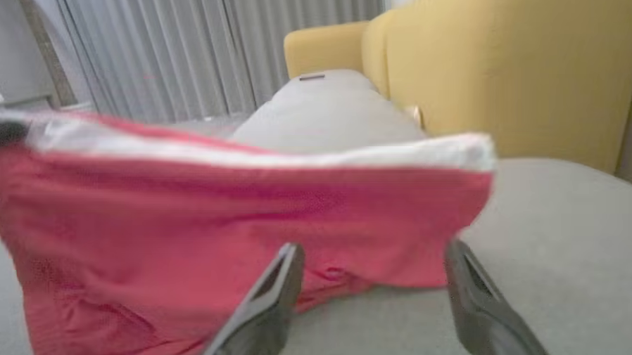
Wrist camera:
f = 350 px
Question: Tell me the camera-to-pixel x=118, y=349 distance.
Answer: 22.1 cm.

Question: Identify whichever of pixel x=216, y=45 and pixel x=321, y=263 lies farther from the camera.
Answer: Pixel x=216, y=45.

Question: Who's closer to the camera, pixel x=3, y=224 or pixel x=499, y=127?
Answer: Pixel x=3, y=224.

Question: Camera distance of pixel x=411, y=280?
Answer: 24.7 cm.

